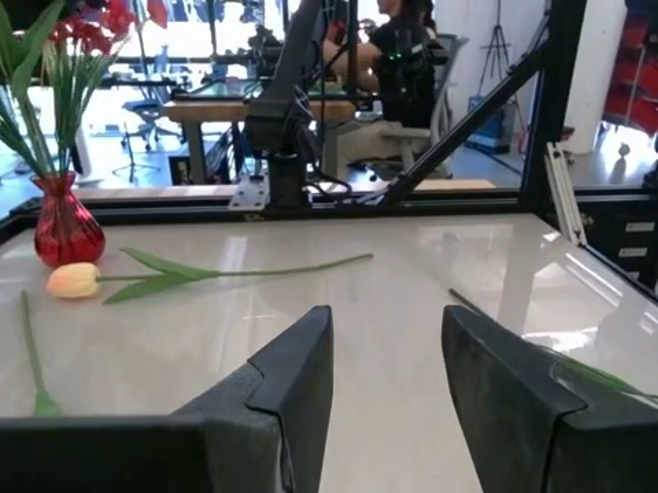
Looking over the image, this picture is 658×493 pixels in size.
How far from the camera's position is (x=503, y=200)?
26.27 inches

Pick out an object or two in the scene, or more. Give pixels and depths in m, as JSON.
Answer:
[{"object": "tulips", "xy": [71, 280], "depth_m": 0.436}]

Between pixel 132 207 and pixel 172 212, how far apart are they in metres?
0.08

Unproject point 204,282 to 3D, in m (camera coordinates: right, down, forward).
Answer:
(-0.132, 0.039, 0.478)

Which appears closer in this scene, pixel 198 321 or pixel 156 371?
pixel 156 371

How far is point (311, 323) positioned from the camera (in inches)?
3.72

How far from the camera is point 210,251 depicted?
0.55 meters

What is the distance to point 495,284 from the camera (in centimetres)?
46.8

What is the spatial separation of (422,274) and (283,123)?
259 millimetres

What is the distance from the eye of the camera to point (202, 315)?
1.380 feet

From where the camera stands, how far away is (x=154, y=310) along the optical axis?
431 millimetres

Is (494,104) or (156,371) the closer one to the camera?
(156,371)

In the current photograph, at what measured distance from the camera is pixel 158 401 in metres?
0.32

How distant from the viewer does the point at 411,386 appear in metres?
0.33

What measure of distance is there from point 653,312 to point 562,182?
0.24 meters

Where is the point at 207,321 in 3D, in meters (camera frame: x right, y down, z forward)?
(-0.112, 0.069, 0.413)

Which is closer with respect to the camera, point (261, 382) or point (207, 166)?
point (261, 382)

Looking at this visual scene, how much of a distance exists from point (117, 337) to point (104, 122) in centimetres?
424.5
